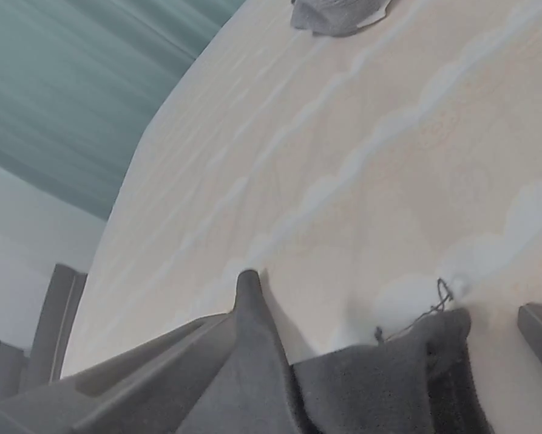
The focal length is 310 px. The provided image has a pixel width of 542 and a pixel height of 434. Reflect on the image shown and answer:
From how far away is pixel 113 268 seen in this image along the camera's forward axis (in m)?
0.59

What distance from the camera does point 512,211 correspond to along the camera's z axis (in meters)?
0.08

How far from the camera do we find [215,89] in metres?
0.51

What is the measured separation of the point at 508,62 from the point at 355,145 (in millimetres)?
86

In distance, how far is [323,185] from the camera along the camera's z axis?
6.57 inches

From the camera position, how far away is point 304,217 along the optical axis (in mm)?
171

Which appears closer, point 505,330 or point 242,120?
point 505,330

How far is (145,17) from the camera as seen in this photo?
1.37 m

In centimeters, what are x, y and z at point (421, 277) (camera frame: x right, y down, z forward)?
(5.1, 2.3, 10.2)

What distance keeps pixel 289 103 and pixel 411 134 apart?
13.9cm

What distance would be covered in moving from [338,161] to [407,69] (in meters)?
0.06

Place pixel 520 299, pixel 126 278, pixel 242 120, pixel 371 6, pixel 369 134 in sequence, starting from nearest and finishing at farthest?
pixel 520 299 < pixel 369 134 < pixel 371 6 < pixel 242 120 < pixel 126 278

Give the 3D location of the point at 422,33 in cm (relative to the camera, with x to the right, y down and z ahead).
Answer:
(8.2, -10.5, 14.5)

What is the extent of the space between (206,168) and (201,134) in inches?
4.34

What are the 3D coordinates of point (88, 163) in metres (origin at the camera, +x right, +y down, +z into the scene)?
(-1.323, -0.334, 2.199)

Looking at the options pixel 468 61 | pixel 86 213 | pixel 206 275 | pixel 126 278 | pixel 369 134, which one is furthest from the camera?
pixel 86 213

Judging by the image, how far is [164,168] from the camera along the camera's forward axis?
0.55 meters

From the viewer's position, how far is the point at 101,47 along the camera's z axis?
4.937ft

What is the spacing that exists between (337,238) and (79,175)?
263.6cm

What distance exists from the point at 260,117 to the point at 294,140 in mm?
81

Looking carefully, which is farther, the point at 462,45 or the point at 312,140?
the point at 312,140

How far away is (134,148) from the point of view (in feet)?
6.76

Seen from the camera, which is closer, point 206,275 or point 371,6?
point 371,6
